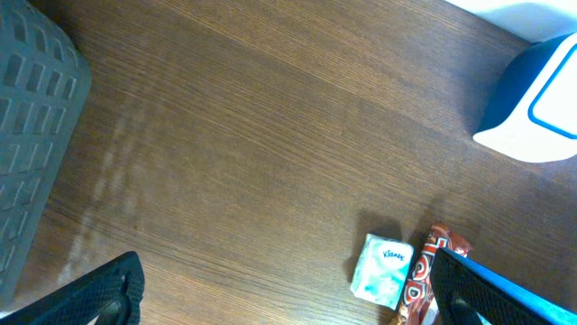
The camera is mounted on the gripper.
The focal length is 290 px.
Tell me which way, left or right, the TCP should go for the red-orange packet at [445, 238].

Right

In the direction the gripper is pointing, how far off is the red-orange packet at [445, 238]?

7.8 inches

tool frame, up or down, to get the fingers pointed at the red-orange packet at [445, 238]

Down

